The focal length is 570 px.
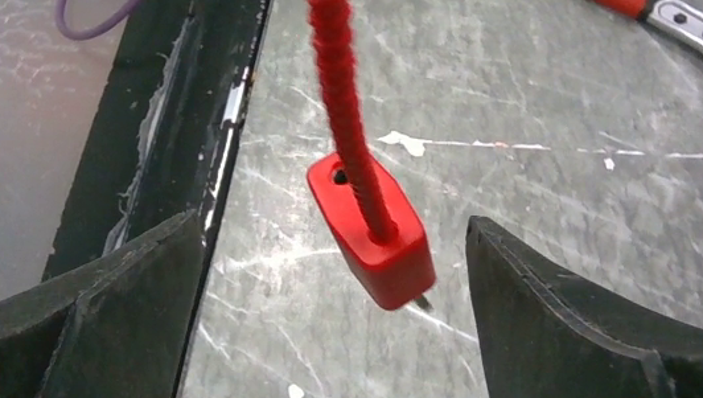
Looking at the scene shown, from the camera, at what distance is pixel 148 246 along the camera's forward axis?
120 millimetres

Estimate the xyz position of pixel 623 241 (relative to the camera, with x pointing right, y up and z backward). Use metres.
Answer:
(0.166, -0.025, -0.350)

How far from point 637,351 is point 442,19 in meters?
0.393

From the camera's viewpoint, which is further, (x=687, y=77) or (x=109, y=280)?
(x=687, y=77)

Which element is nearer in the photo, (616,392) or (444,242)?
(616,392)

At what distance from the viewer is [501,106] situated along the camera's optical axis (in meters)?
0.394

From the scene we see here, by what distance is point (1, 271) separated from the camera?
1.368ft

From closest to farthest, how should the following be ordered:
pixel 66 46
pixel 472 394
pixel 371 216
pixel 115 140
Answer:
1. pixel 371 216
2. pixel 472 394
3. pixel 115 140
4. pixel 66 46

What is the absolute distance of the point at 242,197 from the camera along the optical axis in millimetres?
407

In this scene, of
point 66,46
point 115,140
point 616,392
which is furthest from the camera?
point 66,46

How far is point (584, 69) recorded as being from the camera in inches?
15.44

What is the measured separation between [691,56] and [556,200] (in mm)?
141

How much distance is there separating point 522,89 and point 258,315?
235 millimetres

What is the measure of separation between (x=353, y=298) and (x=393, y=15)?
21.7cm

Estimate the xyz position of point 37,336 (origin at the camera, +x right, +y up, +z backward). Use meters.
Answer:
(-0.042, -0.018, -0.077)

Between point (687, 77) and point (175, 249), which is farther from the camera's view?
point (687, 77)

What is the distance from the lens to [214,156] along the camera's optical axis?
0.420 m

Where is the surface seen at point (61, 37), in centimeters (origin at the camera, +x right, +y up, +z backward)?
(-25.1, 14.0, -48.5)

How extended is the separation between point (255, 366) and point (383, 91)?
0.206 m

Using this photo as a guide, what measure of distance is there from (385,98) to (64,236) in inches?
9.94

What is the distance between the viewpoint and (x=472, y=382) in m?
0.340

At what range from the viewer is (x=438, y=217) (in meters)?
0.376

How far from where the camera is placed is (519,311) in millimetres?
104
